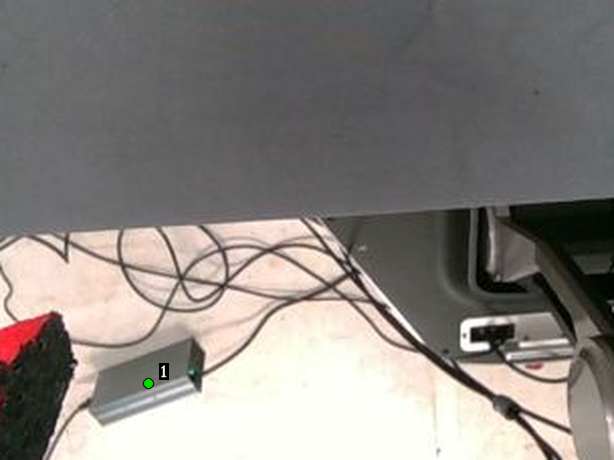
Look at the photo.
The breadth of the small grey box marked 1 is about 0.1 meters.
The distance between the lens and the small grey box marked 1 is 1.4 meters.
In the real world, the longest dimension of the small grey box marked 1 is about 0.2 meters.
